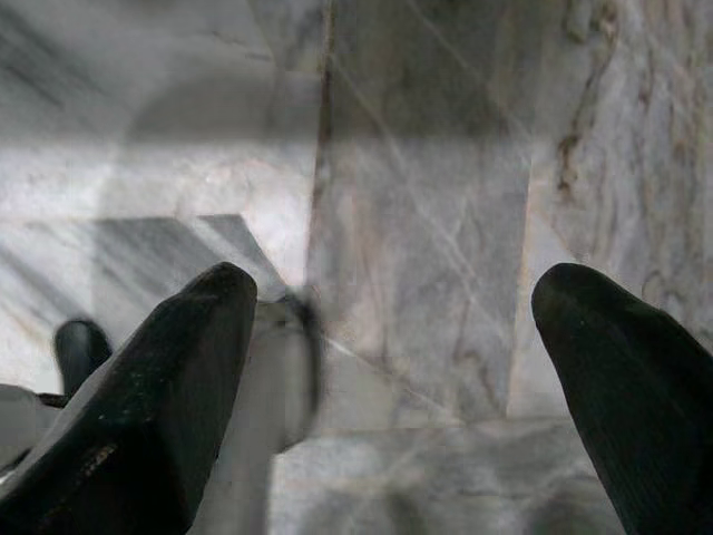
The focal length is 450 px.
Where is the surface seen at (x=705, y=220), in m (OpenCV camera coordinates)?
(0.530, -0.072, 0.681)

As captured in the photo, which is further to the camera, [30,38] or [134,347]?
[30,38]

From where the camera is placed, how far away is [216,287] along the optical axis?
0.084m

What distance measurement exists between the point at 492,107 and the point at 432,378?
15.73 inches

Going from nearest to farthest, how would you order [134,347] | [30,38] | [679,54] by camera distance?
[134,347] → [30,38] → [679,54]

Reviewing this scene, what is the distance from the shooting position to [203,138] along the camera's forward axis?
2.015 ft

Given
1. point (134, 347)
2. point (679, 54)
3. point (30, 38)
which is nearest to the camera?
point (134, 347)

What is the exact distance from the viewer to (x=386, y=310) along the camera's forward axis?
2.112 ft

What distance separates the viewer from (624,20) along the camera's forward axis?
65.7 centimetres

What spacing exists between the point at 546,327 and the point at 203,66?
0.638 m

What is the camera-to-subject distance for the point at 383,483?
25.97 inches

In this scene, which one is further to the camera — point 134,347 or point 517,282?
point 517,282

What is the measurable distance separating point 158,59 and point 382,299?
0.449m

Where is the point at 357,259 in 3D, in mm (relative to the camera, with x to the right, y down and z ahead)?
(0, -11, 636)

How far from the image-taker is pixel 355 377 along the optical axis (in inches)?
25.48

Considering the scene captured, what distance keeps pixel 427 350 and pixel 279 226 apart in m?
0.275

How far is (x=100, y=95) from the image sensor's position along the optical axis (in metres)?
0.603

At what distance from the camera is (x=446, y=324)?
0.652m

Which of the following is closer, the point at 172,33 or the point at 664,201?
the point at 172,33

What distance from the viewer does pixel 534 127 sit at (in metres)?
0.650

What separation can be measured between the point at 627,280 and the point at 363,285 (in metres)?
0.399

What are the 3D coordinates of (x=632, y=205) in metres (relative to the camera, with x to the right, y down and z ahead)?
(0.412, -0.092, 0.670)

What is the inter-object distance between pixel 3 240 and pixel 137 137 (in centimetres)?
22.5
